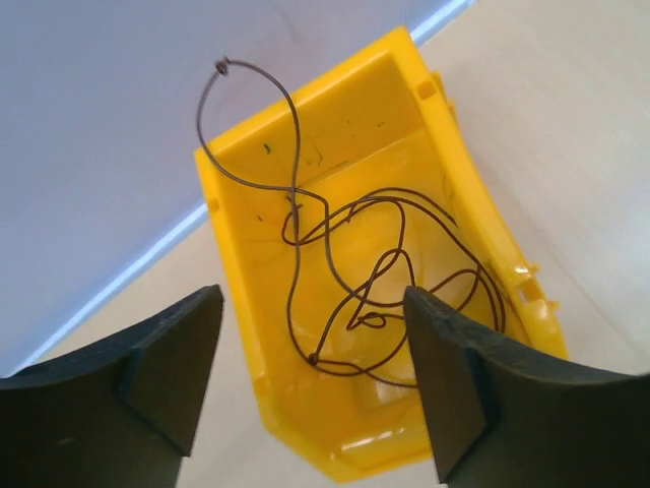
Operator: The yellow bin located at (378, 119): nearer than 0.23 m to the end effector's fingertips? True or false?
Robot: True
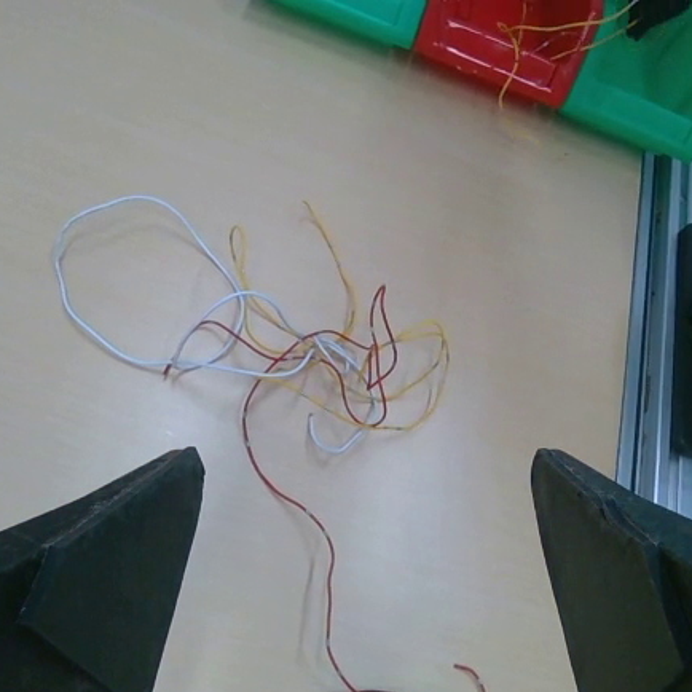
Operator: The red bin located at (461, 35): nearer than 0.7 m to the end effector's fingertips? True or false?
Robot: True
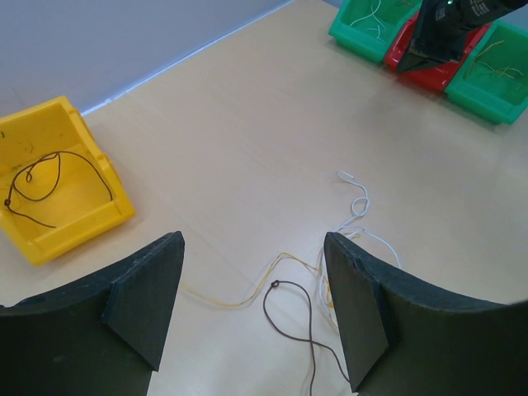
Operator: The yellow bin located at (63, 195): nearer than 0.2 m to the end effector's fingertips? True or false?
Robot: False
